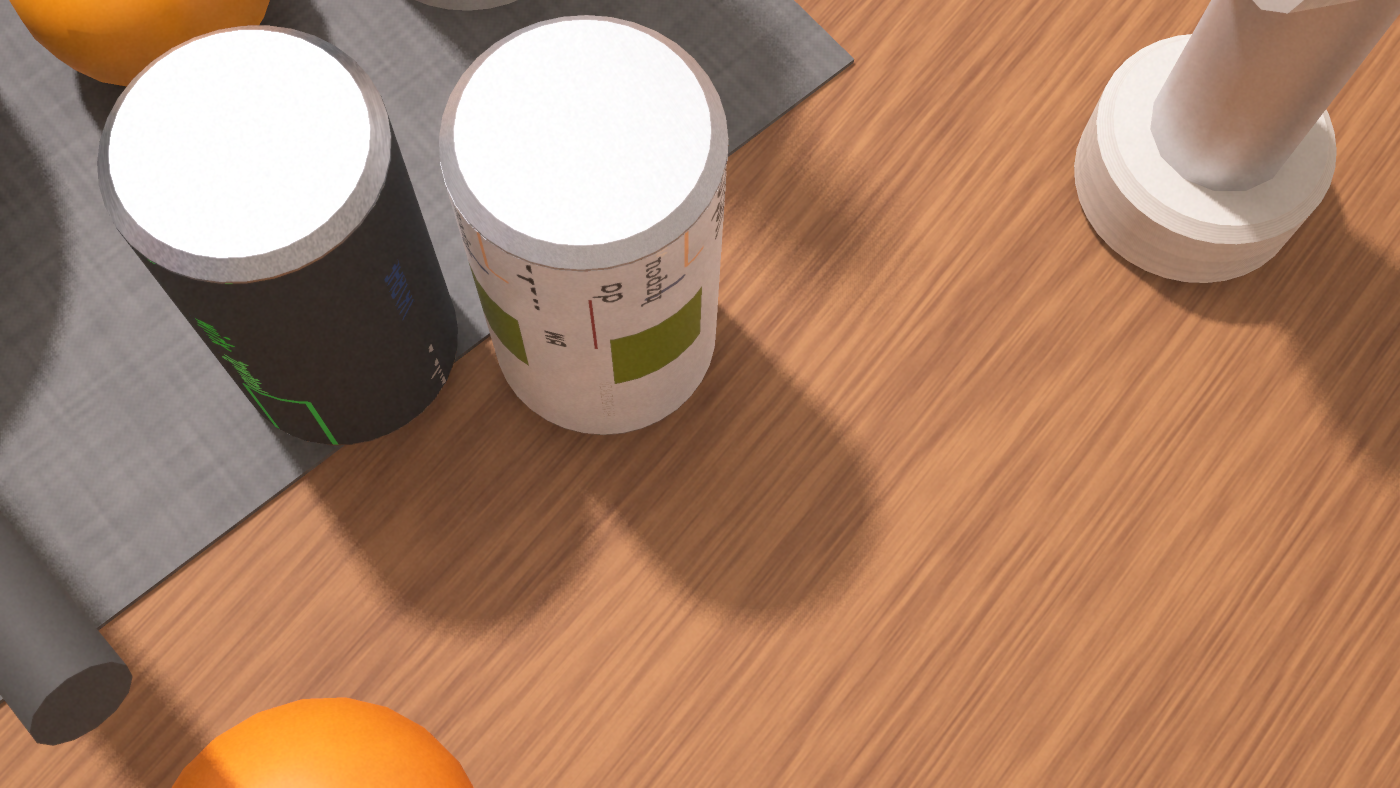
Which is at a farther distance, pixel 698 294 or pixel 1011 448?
pixel 1011 448

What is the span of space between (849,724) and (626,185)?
0.561 ft

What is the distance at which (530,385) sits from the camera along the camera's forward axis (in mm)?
420

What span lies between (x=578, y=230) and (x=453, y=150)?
0.04 metres

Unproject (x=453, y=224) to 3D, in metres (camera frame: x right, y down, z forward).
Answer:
(-0.076, -0.052, 0.469)

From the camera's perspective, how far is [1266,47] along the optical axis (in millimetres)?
378

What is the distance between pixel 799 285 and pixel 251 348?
0.562 feet

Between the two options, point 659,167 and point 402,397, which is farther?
point 402,397

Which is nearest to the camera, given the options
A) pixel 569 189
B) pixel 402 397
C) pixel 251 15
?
pixel 569 189

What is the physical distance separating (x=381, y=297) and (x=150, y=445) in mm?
116

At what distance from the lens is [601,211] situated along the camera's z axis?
335 mm

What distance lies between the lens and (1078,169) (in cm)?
47.1

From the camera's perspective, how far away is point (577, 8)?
496 millimetres

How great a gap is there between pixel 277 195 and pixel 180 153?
0.081 feet

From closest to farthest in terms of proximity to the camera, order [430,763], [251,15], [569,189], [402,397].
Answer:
[569,189]
[430,763]
[402,397]
[251,15]

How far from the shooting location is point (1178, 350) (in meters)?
0.46

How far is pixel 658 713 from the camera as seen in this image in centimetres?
42.0

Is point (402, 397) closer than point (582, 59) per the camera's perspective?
No

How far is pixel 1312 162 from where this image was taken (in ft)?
1.46

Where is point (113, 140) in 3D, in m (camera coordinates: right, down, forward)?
(-0.131, -0.057, 0.339)

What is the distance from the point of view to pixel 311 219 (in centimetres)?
33.3

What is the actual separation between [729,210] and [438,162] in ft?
0.30

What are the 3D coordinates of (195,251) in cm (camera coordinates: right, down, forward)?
(-11.0, -3.1, 33.0)
